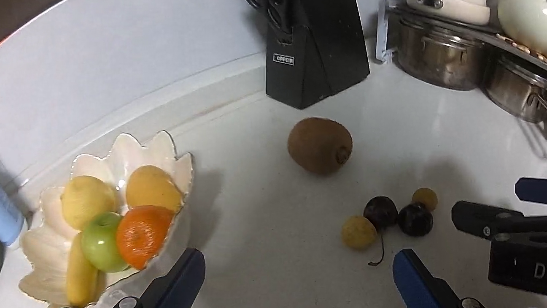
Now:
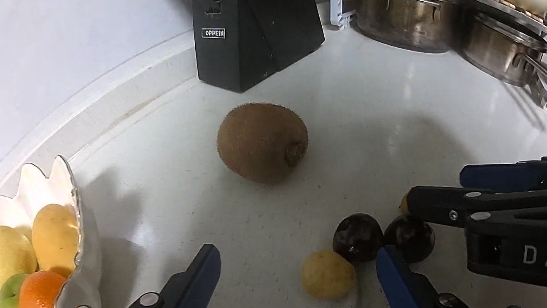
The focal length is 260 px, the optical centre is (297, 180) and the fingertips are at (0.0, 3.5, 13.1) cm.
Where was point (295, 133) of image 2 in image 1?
[345, 141]
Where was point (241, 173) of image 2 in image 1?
[304, 165]
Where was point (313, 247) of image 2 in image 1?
[349, 218]
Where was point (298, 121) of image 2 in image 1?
[347, 133]
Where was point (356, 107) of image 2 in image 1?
[390, 129]
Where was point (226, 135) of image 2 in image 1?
[296, 137]
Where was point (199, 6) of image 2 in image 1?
[273, 35]
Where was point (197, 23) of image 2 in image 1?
[270, 48]
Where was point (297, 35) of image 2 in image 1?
[348, 68]
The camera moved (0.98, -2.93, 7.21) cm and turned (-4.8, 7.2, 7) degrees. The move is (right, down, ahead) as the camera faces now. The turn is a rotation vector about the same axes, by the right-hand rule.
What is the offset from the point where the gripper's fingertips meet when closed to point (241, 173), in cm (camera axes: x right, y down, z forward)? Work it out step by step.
Match in image 1: (304, 165)
Lens distortion: small
Without the rotation = (304, 165) rotated by (4.8, -7.2, -7) degrees = (268, 144)
Parallax in y = 144 - 173 = -29 px
Pixels from centre = 144 - 180 = -36 px
Depth = (focal length * move down - pixels from centre * move ahead) / parallax = (260 * (-2.93) - (-36) * 7.21) / (-29) = (-761.8 - (-259.56)) / (-29) = -502.24 / (-29) = 17.3 cm
Right of the camera = (x - centre x) * depth / focal length = (241 - 297) * 17.3 / 260 = -3.7 cm
Down from the camera = (y - centre y) * depth / focal length = (173 - 180) * 17.3 / 260 = -0.5 cm
Offset = (right, down, depth) - fingertips = (-3.7, -0.5, 17.3) - (0.0, 3.5, 13.1) = (-3.7, -4.0, 4.2) cm
Would the fingertips close on that exact spot? no
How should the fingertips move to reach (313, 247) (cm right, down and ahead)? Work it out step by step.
Match in image 1: (349, 218)
Lens distortion: small
Without the rotation = (349, 218) rotated by (4.8, -7.2, -7) degrees = (318, 191)
Parallax in y = 191 - 247 = -56 px
Pixels from centre = 191 - 180 = 11 px
Depth = (focal length * move down - pixels from centre * move ahead) / parallax = (260 * (-2.93) - 11 * 7.21) / (-56) = (-761.8 - 79.31) / (-56) = -841.11 / (-56) = 15.0 cm
Right of the camera = (x - centre x) * depth / focal length = (313 - 297) * 15.0 / 260 = 0.9 cm
Down from the camera = (y - centre y) * depth / focal length = (247 - 180) * 15.0 / 260 = 3.9 cm
Offset = (right, down, depth) - fingertips = (0.9, 3.9, 15.0) - (0.0, 3.5, 13.1) = (0.9, 0.4, 1.9) cm
Would the fingertips close on that exact spot? no
